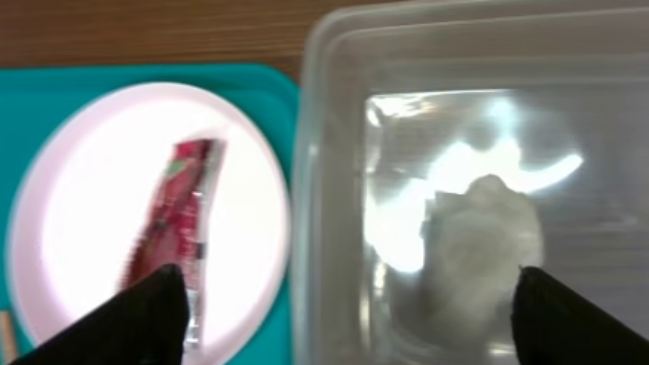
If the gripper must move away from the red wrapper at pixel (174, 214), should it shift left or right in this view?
Right.

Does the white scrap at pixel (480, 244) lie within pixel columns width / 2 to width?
Yes.

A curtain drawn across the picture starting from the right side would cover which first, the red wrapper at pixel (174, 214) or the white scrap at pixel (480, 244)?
The white scrap.

